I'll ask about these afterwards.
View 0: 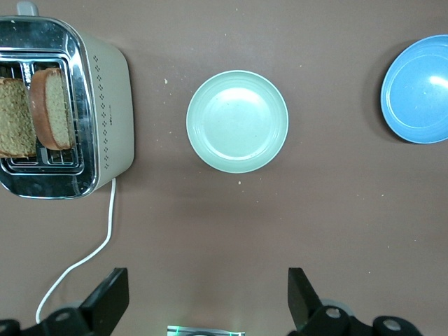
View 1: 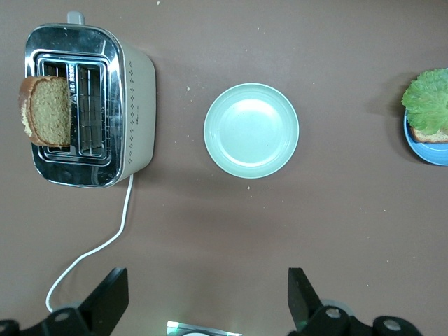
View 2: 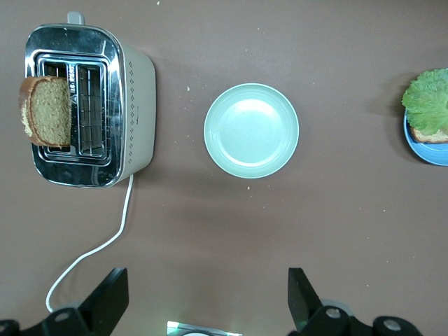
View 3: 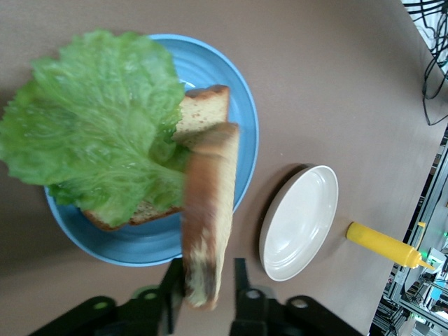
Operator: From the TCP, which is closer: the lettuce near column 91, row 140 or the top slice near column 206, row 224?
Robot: The top slice.
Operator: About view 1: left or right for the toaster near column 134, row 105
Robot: Left.
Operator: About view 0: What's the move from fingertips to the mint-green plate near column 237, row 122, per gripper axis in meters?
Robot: 0.032 m right / 0.127 m up / 0.395 m forward.
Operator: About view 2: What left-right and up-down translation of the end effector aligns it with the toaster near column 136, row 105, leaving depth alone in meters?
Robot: 0.144 m left / 0.148 m up.
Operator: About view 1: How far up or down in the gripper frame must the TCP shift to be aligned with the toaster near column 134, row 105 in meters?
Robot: 0.147 m up.
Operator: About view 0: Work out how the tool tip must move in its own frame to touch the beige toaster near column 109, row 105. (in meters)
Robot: 0.174 m left / 0.142 m up / 0.271 m forward.
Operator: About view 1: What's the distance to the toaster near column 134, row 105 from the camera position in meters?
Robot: 0.455 m.
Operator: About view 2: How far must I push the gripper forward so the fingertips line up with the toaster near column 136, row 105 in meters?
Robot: 0.316 m.
